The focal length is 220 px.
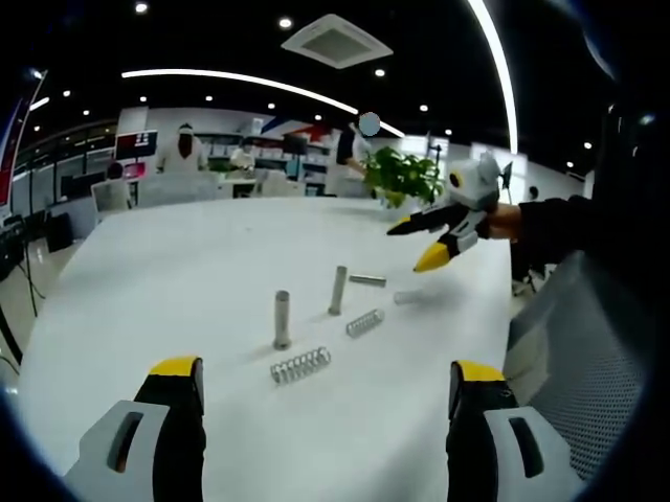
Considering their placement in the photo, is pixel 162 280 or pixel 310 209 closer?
pixel 162 280

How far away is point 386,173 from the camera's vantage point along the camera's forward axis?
2.852 feet

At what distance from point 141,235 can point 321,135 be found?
232.96 inches

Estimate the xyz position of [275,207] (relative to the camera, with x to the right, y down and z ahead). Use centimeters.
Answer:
(-24.6, -22.8, 93.7)

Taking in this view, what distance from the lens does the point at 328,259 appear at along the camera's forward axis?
421 millimetres

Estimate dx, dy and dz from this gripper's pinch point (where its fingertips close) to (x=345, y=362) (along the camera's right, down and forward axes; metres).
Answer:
(0.009, 0.036, 0.072)

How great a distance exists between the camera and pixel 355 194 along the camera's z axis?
1.755 meters

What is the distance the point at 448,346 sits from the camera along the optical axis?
8.45 inches

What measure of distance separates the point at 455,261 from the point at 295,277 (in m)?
0.417

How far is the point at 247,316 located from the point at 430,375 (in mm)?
202

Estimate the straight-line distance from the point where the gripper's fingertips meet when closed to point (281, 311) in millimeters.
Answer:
79

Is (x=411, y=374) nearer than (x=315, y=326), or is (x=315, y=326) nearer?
(x=411, y=374)

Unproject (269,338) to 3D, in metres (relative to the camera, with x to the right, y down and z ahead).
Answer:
(-0.062, 0.078, 0.204)

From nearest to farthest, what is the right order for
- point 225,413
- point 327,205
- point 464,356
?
point 225,413 < point 464,356 < point 327,205

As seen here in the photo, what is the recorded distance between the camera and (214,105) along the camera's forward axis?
3.613 metres

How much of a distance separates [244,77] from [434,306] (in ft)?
16.703

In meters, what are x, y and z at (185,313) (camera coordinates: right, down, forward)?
(-0.168, 0.062, 0.210)

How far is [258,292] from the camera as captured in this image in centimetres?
28.1

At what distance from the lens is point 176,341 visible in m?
0.167

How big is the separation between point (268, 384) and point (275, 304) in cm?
6.7

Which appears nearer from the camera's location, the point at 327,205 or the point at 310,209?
the point at 310,209

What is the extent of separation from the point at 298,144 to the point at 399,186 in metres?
3.639

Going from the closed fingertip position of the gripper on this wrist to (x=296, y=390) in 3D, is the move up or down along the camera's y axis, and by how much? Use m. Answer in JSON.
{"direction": "down", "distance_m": 0.045}

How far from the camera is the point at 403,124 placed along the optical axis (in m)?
4.660

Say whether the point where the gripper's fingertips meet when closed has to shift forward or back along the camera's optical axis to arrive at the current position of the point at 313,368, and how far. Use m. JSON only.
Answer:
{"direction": "forward", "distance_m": 0.060}

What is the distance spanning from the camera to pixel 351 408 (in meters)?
0.140

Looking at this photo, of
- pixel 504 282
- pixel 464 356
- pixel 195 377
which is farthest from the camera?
pixel 504 282
